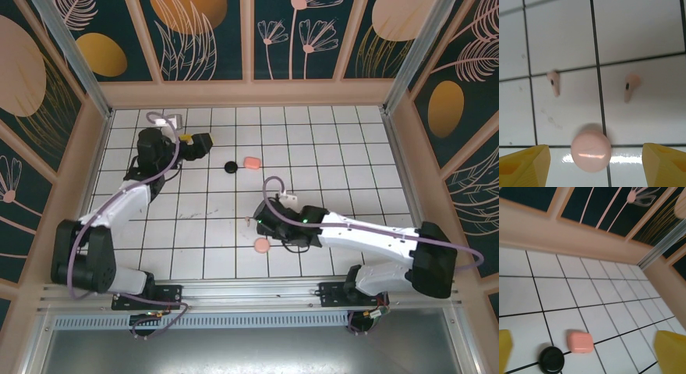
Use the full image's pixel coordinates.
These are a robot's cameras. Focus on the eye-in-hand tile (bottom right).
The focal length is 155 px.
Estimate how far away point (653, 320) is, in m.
0.561
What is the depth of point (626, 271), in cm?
70.8
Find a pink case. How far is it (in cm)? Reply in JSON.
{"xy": [580, 341], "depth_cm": 32.6}
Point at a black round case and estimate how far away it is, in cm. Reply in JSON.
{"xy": [551, 358], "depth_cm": 27.6}
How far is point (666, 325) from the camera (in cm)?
58.6
